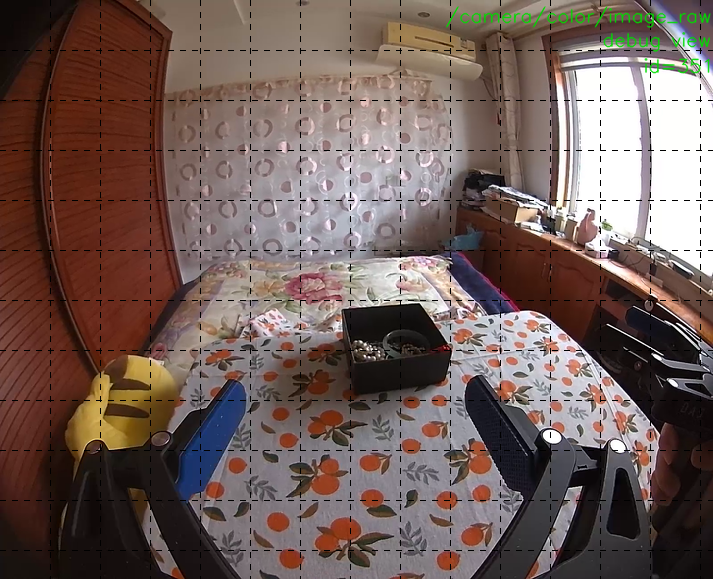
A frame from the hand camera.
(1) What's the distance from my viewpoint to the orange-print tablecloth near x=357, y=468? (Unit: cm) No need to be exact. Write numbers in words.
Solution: Twenty-five centimetres.
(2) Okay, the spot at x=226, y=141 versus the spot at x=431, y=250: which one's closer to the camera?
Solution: The spot at x=226, y=141.
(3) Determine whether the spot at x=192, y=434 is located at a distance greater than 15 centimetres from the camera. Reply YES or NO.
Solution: NO.
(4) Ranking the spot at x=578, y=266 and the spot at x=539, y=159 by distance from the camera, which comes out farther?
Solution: The spot at x=539, y=159.
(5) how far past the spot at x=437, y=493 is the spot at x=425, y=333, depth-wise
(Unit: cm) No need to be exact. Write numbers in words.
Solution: Twenty centimetres.
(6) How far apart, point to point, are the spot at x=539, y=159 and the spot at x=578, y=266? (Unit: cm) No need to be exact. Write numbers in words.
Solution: One hundred eight centimetres.
